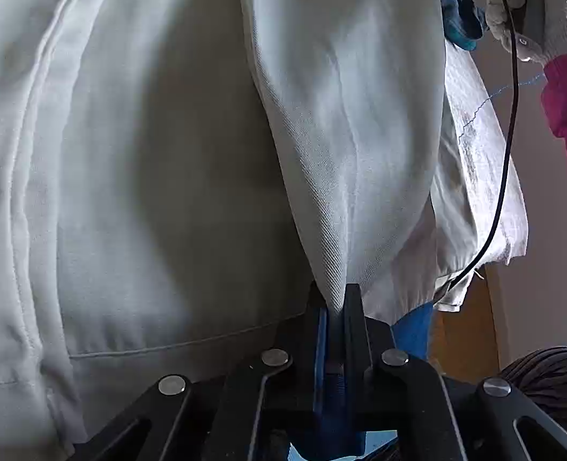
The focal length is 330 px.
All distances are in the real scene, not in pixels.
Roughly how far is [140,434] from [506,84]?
50.44 inches

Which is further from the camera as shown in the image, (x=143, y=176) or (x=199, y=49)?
(x=199, y=49)

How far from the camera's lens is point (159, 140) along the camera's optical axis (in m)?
0.127

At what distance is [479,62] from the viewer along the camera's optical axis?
95.6cm

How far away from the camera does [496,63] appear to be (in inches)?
35.43

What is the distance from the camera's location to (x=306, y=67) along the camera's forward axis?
0.175m

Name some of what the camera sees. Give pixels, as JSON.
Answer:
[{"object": "blue cuff", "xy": [413, 332]}]

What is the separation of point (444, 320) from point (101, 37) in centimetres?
92.5

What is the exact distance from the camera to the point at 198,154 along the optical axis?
13.7 cm

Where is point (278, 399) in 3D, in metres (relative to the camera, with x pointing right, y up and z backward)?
(-0.002, -0.041, -0.074)

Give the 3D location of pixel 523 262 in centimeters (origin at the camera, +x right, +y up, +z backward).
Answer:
(83.3, -12.8, -93.6)

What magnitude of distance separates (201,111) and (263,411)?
0.125 m

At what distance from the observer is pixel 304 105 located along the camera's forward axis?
16.2 centimetres

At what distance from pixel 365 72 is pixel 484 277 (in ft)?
3.642

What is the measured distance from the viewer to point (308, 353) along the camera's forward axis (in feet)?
0.291

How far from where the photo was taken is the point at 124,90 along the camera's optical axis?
0.121 meters

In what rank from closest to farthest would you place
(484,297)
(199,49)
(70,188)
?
1. (70,188)
2. (199,49)
3. (484,297)

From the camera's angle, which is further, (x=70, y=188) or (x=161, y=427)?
(x=70, y=188)
